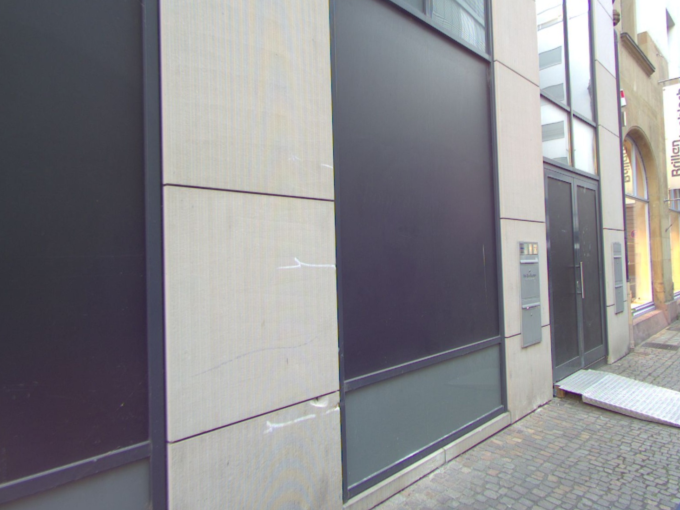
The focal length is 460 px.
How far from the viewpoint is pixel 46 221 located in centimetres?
162

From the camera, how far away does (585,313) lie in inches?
212

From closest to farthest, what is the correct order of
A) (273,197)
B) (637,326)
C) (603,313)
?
(273,197) → (603,313) → (637,326)

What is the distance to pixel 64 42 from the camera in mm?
1648

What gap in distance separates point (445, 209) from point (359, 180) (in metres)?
0.94

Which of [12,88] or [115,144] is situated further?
[115,144]

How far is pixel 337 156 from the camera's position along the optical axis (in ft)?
8.55

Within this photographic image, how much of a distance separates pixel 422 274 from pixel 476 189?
0.96m

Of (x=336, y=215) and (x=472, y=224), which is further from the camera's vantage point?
(x=472, y=224)

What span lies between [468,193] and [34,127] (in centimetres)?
293

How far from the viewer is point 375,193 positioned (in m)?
2.88

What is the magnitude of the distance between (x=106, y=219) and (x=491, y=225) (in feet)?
10.0

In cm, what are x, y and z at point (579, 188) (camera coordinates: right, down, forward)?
(290, -77, 547)

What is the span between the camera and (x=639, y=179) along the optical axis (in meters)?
9.70

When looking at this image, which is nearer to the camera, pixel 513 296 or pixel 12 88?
pixel 12 88

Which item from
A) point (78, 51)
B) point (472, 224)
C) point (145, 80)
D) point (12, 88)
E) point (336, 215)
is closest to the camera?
point (12, 88)

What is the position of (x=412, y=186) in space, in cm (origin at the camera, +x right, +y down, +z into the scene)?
(50, -45, 314)

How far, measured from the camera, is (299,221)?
7.93ft

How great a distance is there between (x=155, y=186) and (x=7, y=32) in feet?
2.20

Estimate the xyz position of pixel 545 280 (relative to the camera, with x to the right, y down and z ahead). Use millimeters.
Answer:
(2061, 244, 4576)

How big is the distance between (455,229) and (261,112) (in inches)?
72.5

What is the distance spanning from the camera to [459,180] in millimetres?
3536

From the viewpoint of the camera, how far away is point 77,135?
1705mm
